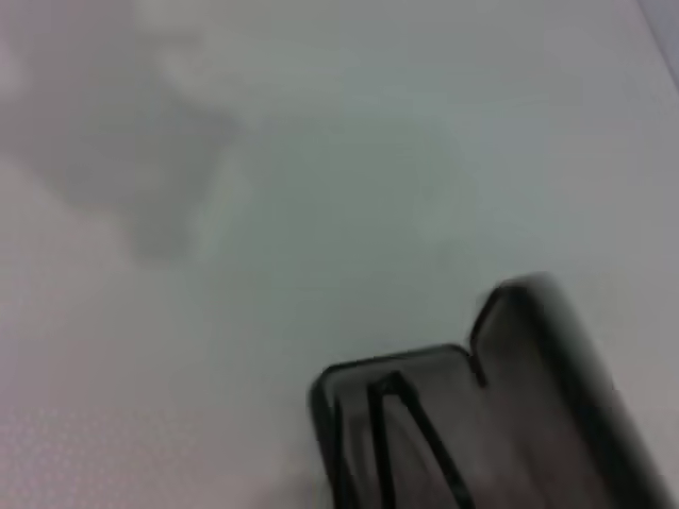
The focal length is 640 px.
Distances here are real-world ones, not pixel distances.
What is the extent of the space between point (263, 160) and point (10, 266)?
0.360 ft

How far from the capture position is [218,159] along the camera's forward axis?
280 mm

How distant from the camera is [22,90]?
26.3 centimetres

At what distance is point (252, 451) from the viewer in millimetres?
229

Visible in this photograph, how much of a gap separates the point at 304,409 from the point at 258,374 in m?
0.022

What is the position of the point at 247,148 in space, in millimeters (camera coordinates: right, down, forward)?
(-41, -47, 287)

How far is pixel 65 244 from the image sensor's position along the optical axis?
242mm

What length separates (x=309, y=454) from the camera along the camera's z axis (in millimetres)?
231

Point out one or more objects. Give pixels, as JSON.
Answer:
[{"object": "case", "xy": [530, 351]}]

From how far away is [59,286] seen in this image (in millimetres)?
233

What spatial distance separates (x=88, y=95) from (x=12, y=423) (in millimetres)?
138

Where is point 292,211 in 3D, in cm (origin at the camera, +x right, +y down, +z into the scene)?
(-2.1, -1.8, 27.9)

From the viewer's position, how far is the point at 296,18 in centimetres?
33.6

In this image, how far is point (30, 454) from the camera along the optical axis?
0.204 m

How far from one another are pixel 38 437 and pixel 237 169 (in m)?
0.131
